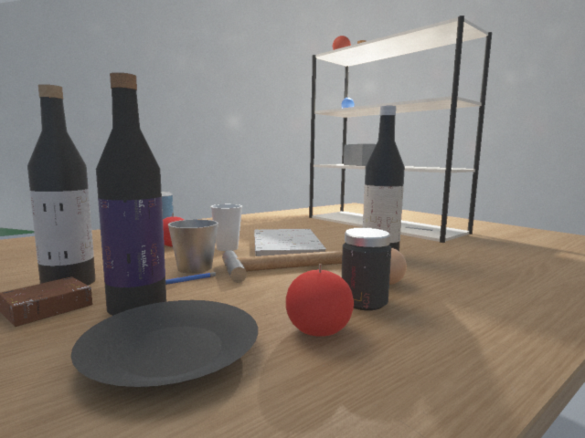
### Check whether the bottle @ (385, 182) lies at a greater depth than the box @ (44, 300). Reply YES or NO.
YES

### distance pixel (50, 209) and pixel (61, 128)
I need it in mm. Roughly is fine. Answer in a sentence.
My estimate is 121 millimetres.

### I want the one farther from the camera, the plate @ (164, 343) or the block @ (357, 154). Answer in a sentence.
The block is further away.

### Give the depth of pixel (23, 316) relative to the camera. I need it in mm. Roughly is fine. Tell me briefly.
Roughly 444 millimetres from the viewpoint.

